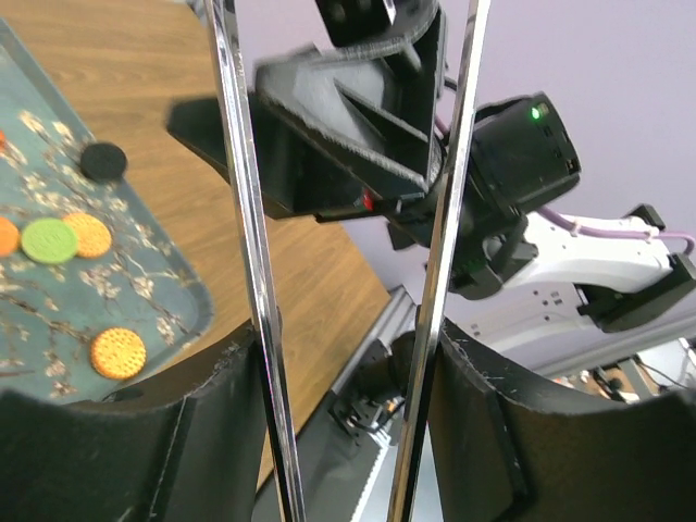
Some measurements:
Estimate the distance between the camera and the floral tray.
372 millimeters

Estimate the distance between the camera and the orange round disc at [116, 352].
391 millimeters

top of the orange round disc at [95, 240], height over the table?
16 millimeters

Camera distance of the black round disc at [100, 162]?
466 millimeters

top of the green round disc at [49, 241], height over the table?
20 millimeters

